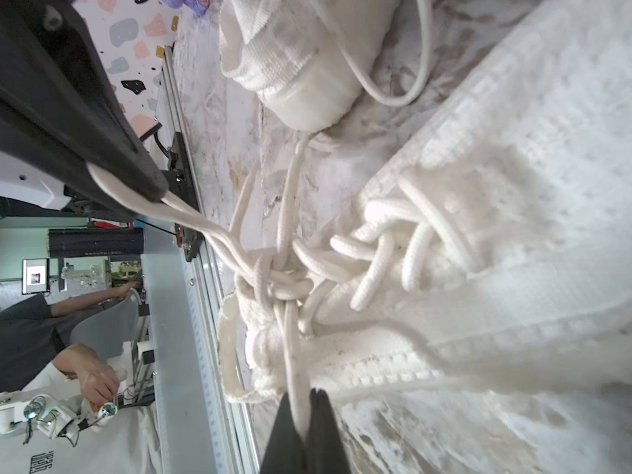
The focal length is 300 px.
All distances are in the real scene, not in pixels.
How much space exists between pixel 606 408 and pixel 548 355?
0.116 feet

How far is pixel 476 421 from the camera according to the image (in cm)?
12.2

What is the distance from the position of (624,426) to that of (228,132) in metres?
0.342

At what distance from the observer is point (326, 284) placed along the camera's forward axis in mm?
107

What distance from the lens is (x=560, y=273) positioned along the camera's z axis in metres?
0.070

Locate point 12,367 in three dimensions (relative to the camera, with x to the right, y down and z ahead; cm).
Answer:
(-116.2, 46.6, 108.9)

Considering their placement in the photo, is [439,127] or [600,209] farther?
[439,127]

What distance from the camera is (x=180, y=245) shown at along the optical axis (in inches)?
18.32

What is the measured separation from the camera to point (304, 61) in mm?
140

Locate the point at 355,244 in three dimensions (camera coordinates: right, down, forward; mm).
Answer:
(13, 2, 100)

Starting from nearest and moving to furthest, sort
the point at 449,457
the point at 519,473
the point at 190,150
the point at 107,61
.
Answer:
the point at 519,473 → the point at 449,457 → the point at 190,150 → the point at 107,61

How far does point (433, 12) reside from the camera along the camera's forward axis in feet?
0.441

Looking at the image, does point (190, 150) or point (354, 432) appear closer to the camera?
point (354, 432)

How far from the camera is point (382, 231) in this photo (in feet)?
0.317

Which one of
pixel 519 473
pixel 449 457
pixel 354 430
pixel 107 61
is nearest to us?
pixel 519 473

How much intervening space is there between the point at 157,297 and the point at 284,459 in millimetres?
708

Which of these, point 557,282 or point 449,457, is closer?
point 557,282

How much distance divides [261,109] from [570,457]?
0.891 ft

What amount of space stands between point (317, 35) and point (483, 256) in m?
0.111

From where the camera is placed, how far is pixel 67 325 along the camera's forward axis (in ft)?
4.069

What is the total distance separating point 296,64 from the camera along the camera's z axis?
141 millimetres

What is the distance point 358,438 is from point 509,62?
7.13 inches

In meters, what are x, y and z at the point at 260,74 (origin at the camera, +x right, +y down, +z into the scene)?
(-0.028, -0.076, 0.147)
